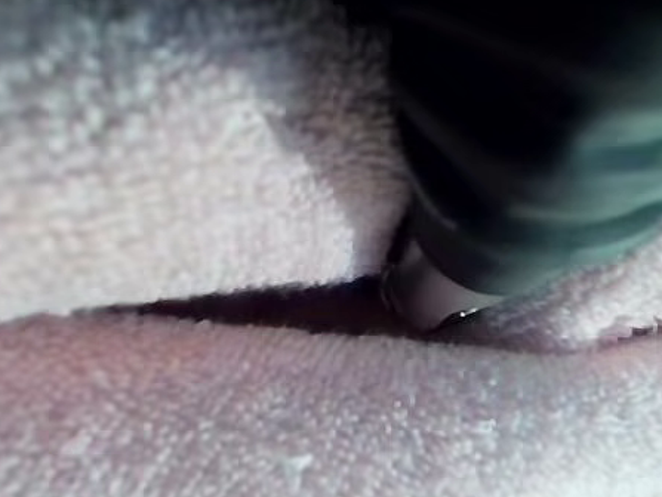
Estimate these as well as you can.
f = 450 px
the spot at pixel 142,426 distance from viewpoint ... 3 in
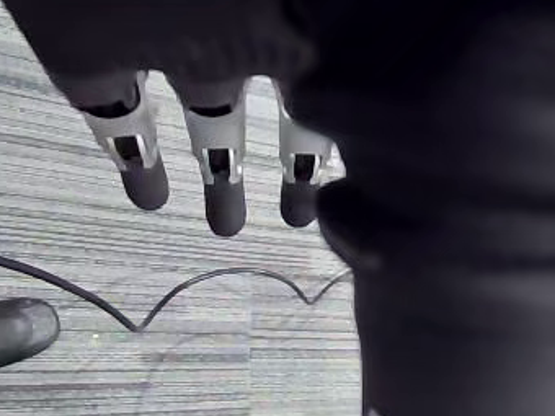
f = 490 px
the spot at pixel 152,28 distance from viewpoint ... 3 in
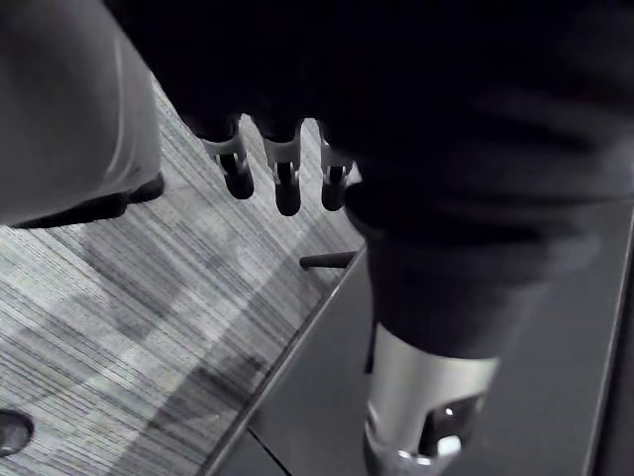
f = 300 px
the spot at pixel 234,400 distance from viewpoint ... 23 in
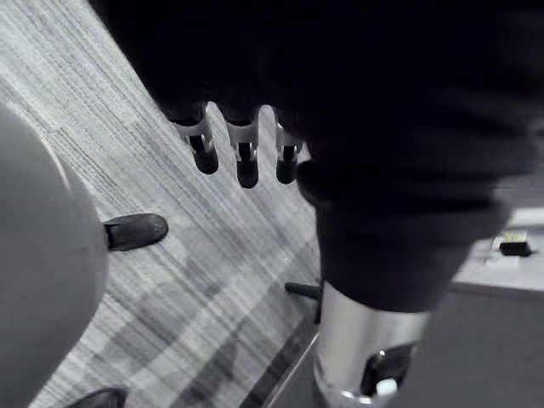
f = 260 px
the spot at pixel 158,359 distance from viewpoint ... 21 in
